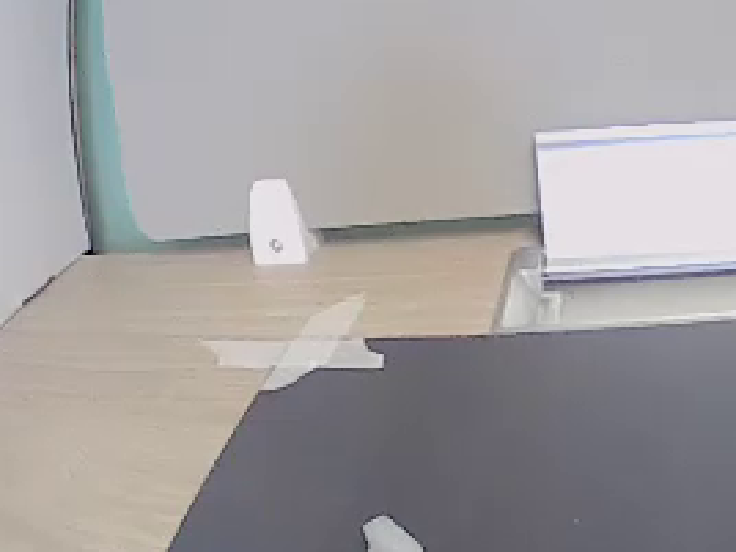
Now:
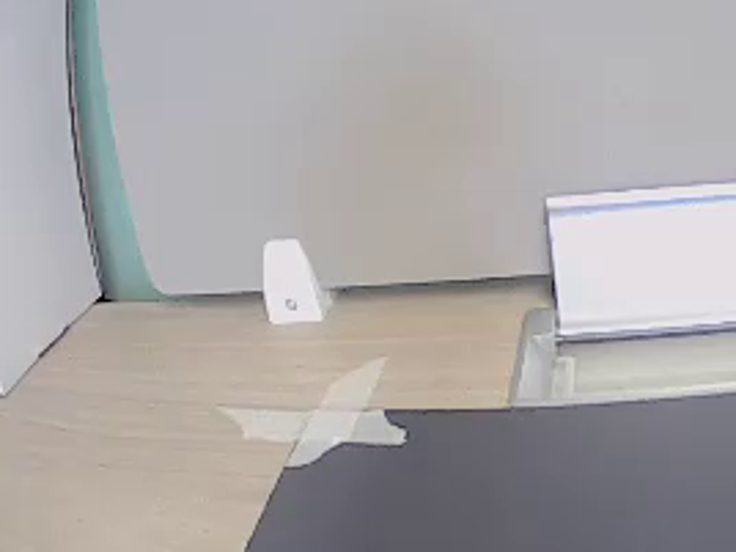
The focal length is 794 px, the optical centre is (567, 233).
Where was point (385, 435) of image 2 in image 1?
[364, 360]
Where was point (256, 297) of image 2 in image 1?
[242, 241]
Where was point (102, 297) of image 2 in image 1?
[90, 250]
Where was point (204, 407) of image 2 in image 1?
[183, 341]
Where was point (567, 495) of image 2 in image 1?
[550, 414]
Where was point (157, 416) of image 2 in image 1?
[135, 350]
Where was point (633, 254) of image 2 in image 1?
[621, 191]
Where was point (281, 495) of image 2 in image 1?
[253, 418]
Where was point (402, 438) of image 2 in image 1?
[380, 362]
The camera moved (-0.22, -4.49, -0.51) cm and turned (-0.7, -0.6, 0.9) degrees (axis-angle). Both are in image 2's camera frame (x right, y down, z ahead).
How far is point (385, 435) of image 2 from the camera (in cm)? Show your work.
Same point in image 1: (364, 360)
Lens distortion: too large to triangulate
Depth by eye ≈ 39.7 cm
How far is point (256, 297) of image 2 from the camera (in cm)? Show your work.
Same point in image 1: (242, 241)
Lens distortion: too large to triangulate
Depth by eye ≈ 56.9 cm
